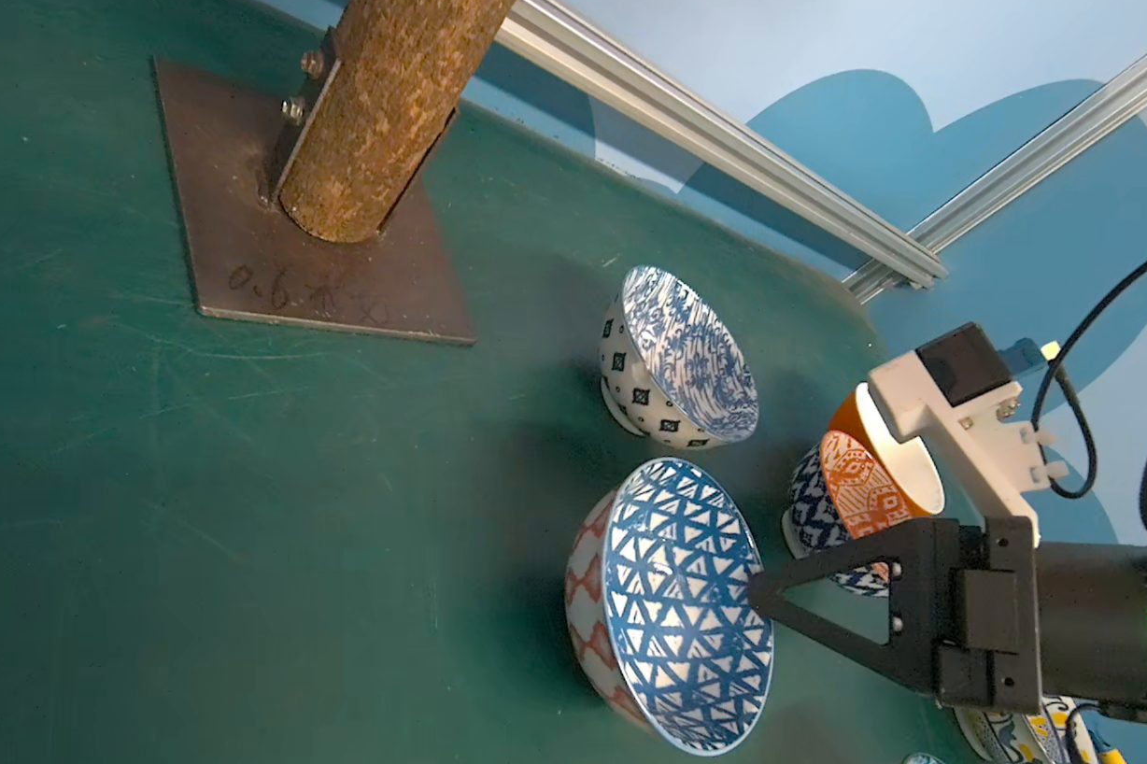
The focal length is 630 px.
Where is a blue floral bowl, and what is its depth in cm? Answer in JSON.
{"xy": [685, 358], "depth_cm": 41.5}
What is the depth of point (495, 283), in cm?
36.9
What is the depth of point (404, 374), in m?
0.297
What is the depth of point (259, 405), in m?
0.246
